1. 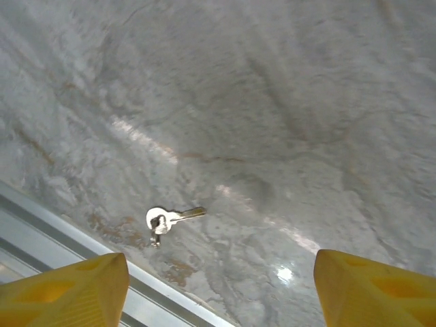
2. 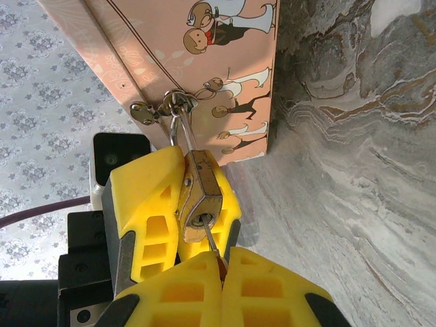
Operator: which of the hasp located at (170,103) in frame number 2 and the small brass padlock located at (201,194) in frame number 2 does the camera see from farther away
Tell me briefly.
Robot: Farther: the hasp
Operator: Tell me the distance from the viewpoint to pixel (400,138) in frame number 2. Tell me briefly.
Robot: Depth: 3.8 inches.
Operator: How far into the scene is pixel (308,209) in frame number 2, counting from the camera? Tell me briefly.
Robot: Depth: 7.2 inches.
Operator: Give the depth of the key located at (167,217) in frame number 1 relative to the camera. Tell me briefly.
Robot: It's about 5.8 inches away.
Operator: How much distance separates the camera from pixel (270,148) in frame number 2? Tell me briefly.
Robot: Roughly 9.5 inches from the viewpoint.
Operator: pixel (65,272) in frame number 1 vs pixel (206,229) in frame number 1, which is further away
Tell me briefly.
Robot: Pixel (206,229) in frame number 1 is further.
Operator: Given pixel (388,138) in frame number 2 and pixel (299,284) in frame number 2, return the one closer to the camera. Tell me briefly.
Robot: Pixel (299,284) in frame number 2 is in front.
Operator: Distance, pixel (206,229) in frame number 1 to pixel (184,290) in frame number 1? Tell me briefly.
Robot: Somewhere around 1.8 inches.
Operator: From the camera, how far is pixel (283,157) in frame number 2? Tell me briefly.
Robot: Around 8.3 inches.
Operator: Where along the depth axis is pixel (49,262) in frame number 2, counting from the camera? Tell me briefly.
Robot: 24.3 inches, roughly.
